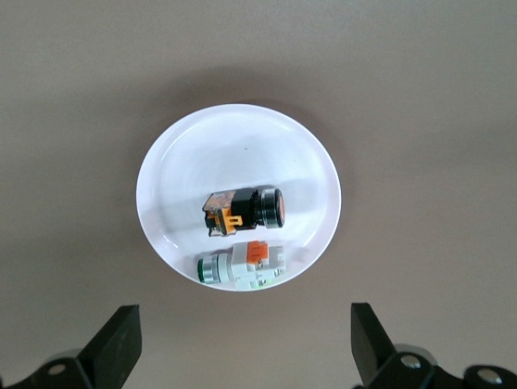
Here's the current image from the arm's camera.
### how much to nudge the hand left or right for the plate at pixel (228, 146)
I need it in cm.
Left by 2.4 centimetres

### How far does the hand need to go straight ahead to be even with the plate, in cm?
Approx. 16.8 centimetres

### in my own camera frame should I move up or down so I'm pointing straight at the plate
Up

